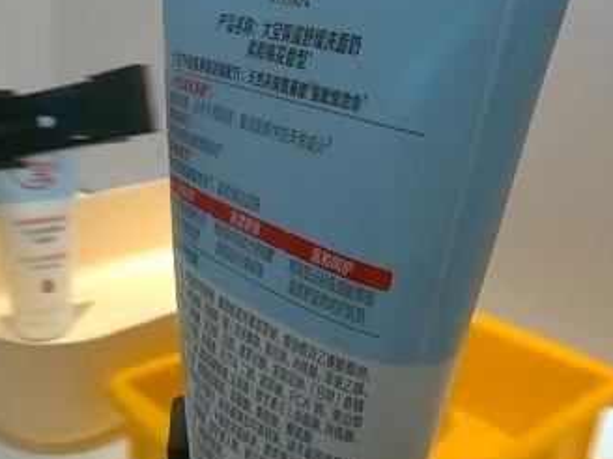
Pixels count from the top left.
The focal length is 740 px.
the surface at (x=21, y=222) distance to camera = 0.528 m
camera range to the surface at (x=57, y=454) = 0.427 m
the surface at (x=356, y=176) range from camera = 0.099 m
foreground pick, the surface at (x=339, y=90) vs the surface at (x=496, y=323) = the surface at (x=339, y=90)
